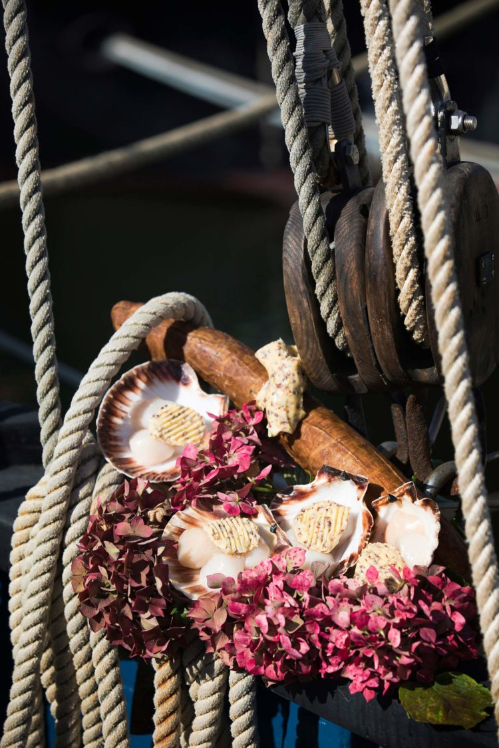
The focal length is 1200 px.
When the open scallop shell at pixel (136, 403) and pixel (306, 523) are compared by camera distance, the farther is the open scallop shell at pixel (136, 403).
Seen from the camera, the wooden pulley block at pixel (308, 305) lies at a depth of 42.0 in.
The open scallop shell at pixel (136, 403) lies at a distance from the wooden pulley block at pixel (308, 305) of about 8.2 in.
The actual distance between pixel (214, 508) and pixel (306, 523) is close to 3.3 in.
Between pixel (332, 173) and pixel (327, 367), the distance is 7.1 in.
The picture puts pixel (332, 173) at a depth of 43.6 in.
